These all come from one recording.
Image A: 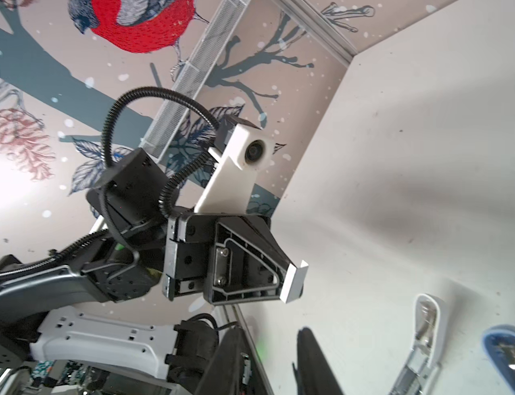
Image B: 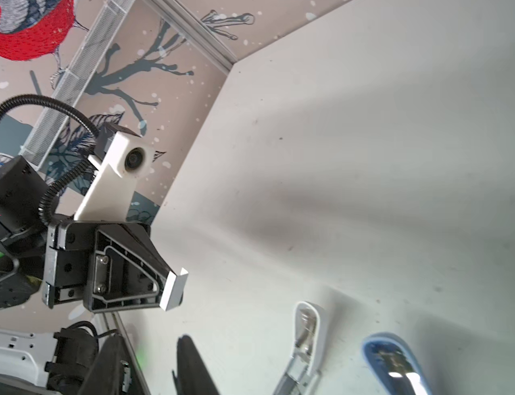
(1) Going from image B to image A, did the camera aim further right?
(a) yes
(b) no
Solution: (b) no
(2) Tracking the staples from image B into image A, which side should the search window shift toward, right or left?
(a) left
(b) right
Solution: (b) right
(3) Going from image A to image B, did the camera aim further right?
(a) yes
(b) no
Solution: (a) yes
